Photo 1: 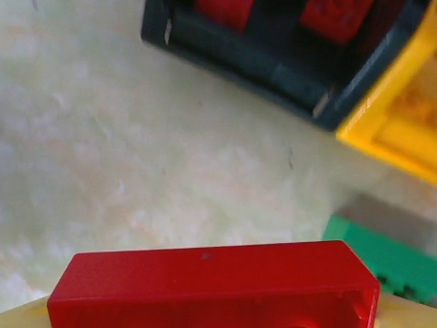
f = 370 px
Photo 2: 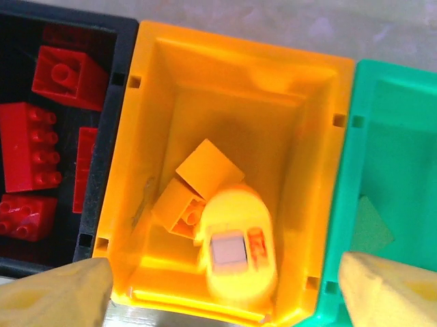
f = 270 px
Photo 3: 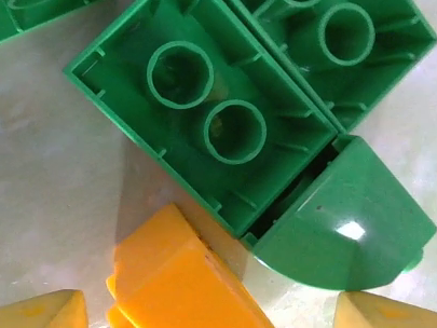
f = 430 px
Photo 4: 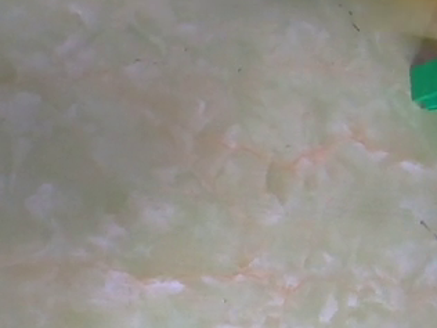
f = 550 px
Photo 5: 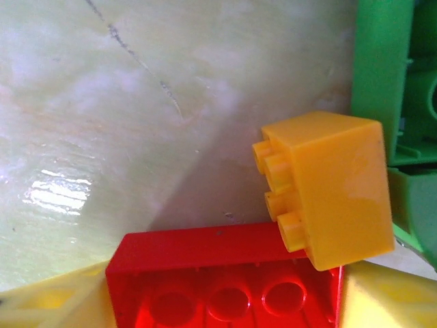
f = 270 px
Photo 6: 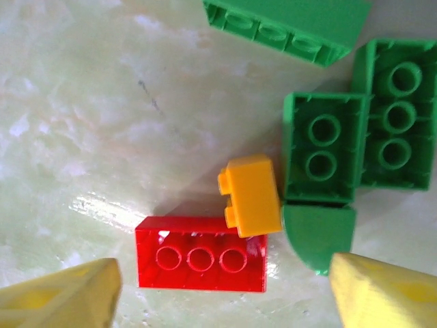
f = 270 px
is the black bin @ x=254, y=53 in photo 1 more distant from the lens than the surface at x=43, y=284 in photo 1 no
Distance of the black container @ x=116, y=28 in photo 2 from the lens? 14.4 cm
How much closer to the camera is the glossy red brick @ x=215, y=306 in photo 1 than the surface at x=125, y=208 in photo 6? 8.0 cm
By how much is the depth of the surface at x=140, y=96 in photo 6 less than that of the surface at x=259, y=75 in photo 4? 12.7 cm
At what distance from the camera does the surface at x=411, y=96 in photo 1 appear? 20.1 cm
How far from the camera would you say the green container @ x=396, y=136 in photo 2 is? 21.7 cm
